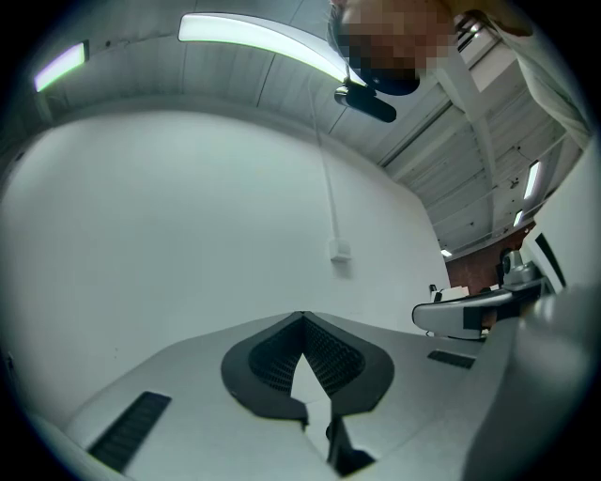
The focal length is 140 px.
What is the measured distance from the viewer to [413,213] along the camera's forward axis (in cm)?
137.1

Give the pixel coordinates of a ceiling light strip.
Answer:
[267, 42]

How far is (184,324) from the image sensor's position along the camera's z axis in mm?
298

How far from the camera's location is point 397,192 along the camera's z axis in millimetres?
1373

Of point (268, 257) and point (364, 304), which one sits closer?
point (268, 257)

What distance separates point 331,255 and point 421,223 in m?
1.559

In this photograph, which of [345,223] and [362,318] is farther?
[345,223]

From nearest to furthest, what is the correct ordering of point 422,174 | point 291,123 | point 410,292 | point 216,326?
point 216,326
point 410,292
point 291,123
point 422,174

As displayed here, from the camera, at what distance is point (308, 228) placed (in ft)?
1.996

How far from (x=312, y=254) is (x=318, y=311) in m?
0.220

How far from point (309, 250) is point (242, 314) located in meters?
0.334

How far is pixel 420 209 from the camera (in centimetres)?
159.4

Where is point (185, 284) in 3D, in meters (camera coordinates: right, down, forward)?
(-0.341, 0.128, 0.341)

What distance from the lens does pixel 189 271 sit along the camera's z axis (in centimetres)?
35.9

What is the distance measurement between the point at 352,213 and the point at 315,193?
256mm

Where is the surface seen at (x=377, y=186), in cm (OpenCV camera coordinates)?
(70.3, -49.8, 115.4)

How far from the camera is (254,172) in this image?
2.009ft

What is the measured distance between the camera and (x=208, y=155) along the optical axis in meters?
0.543
